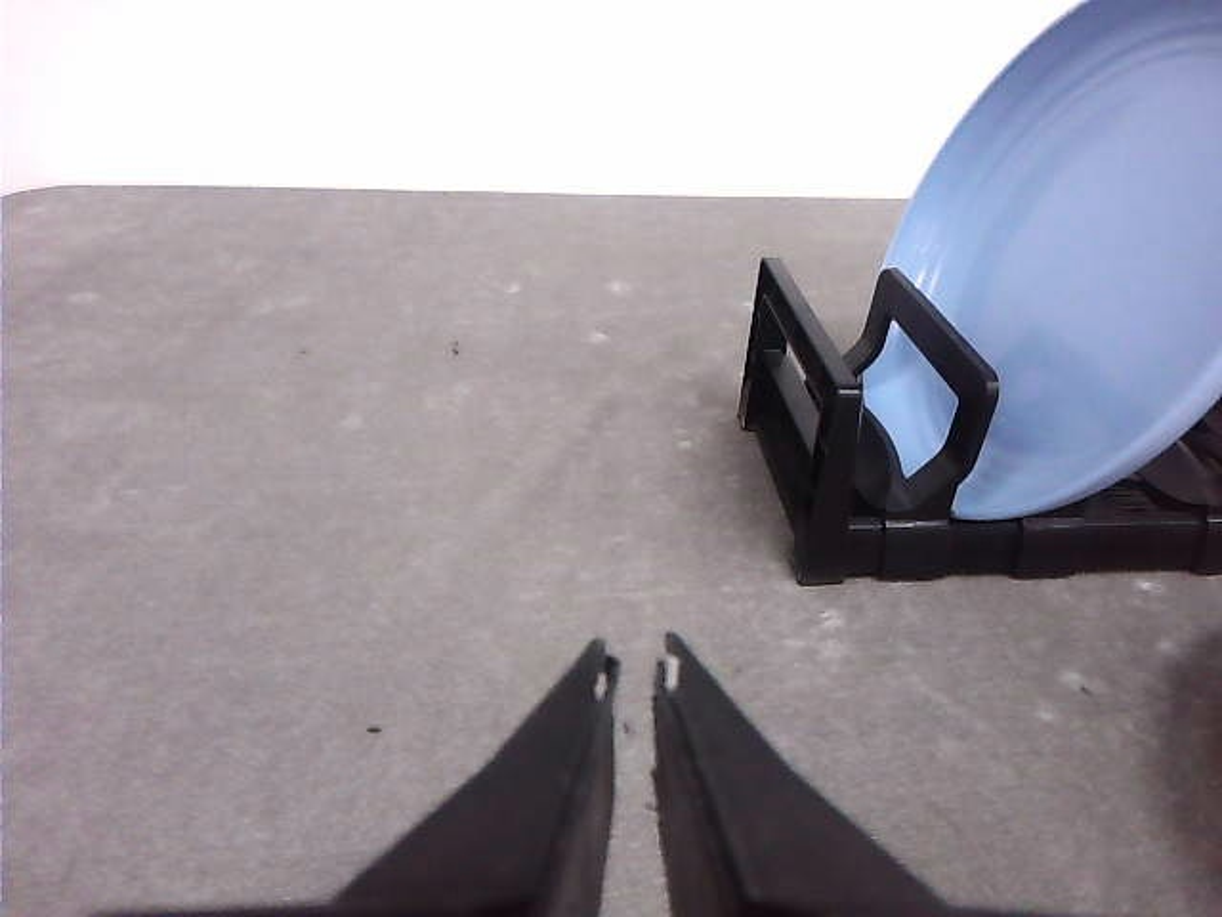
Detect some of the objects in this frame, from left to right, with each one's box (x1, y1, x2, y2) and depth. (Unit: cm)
- black dish rack: [739, 258, 1222, 585], 29.8 cm
- light blue plate: [865, 0, 1222, 520], 33.7 cm

